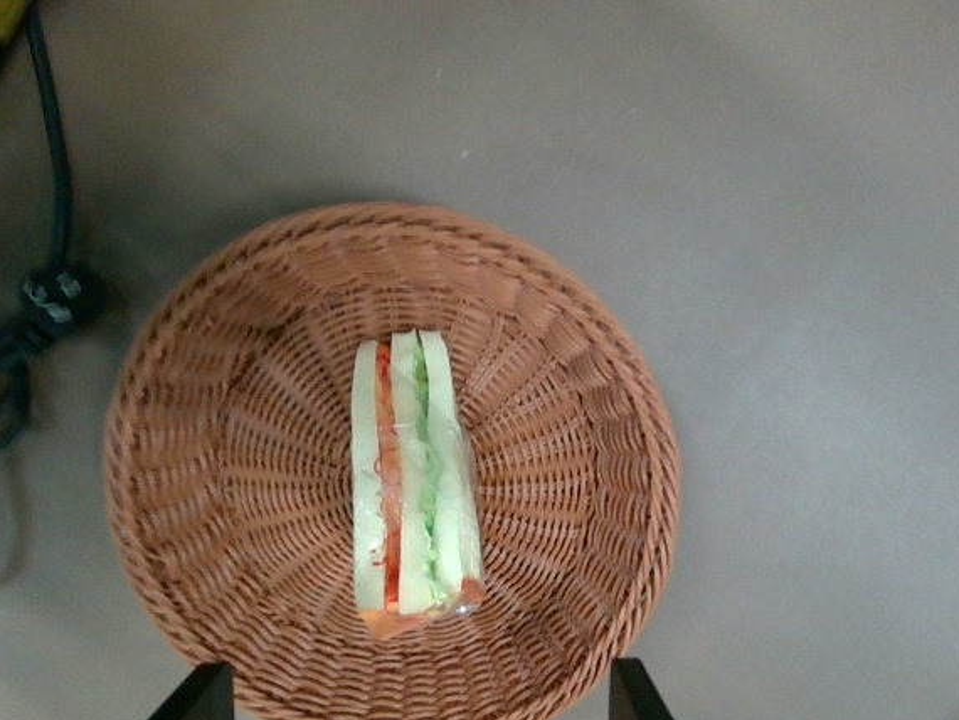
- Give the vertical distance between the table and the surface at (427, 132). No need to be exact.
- Its height is 0 centimetres.
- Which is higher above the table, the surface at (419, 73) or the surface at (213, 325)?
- The surface at (213, 325) is higher.
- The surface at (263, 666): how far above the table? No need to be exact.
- Its height is 4 centimetres.
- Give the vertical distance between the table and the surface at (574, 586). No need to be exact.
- Its height is 2 centimetres.
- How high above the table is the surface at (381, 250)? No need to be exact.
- Its height is 4 centimetres.
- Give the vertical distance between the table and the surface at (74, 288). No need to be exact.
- Its height is 3 centimetres.
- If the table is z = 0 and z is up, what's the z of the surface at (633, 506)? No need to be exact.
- Its height is 4 centimetres.
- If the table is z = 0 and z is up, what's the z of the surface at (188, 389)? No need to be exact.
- It's 3 centimetres up.
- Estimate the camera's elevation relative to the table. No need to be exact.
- It's 37 centimetres up.
